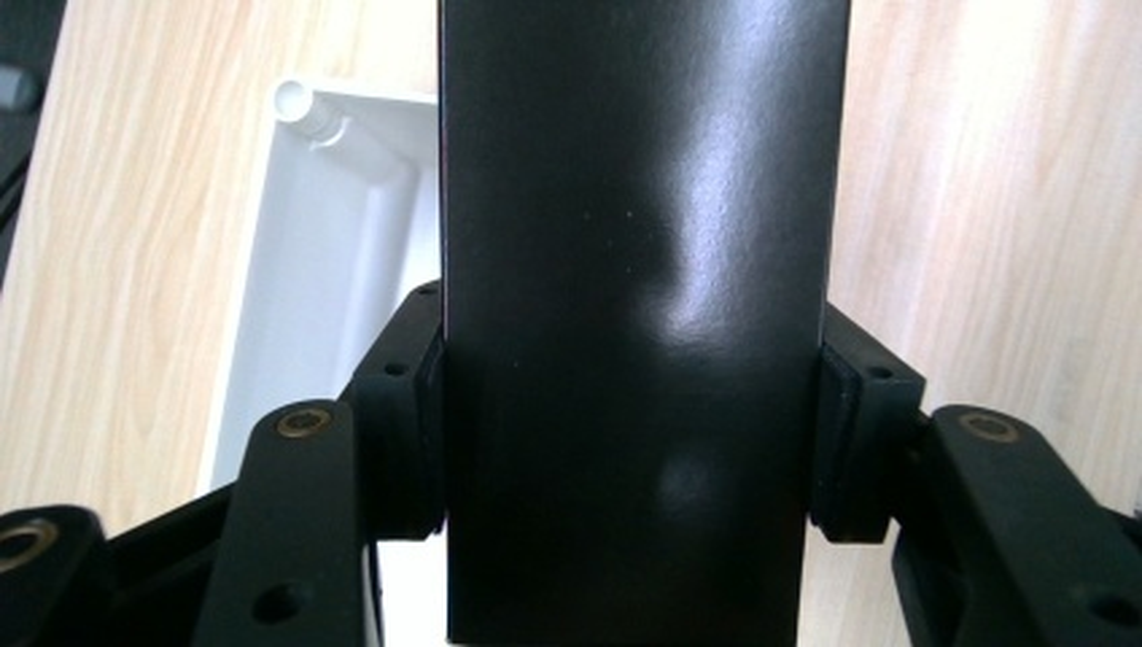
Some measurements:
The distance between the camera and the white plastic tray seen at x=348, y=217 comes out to 29.3cm.
